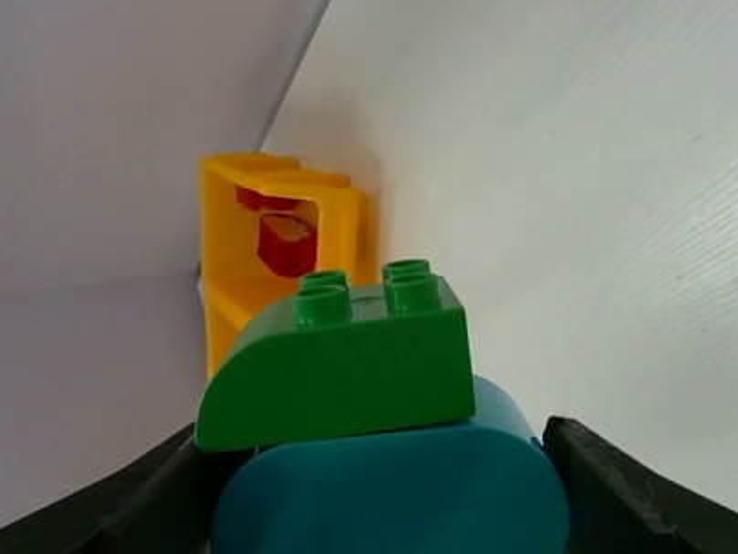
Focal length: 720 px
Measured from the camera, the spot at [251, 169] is 571 millimetres away.
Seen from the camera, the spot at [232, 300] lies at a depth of 603 millimetres.
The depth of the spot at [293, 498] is 122 millimetres.
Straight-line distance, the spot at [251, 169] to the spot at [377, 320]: 471 millimetres.
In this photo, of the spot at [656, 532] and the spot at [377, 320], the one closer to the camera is the spot at [656, 532].
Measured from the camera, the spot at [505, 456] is 120 millimetres away.
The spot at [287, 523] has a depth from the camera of 123 millimetres.
